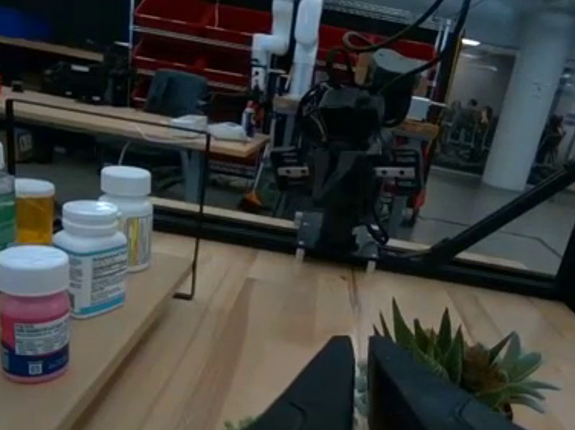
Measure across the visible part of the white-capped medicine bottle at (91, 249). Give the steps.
True size ~ 8.9 cm
Edge pixels: (79, 200), (107, 311)
Size in the image = sqrt((107 - 79)**2 + (311 - 200)**2) = 114 px
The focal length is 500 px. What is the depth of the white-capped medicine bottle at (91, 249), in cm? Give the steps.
Distance from the camera = focal length * true size / size in the image = 500 * 8.9 / 114 = 39.0 cm
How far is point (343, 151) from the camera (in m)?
0.58
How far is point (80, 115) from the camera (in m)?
2.25
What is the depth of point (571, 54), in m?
4.65
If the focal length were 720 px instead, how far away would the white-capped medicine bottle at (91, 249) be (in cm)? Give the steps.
Distance from the camera = focal length * true size / size in the image = 720 * 8.9 / 114 = 56.2 cm
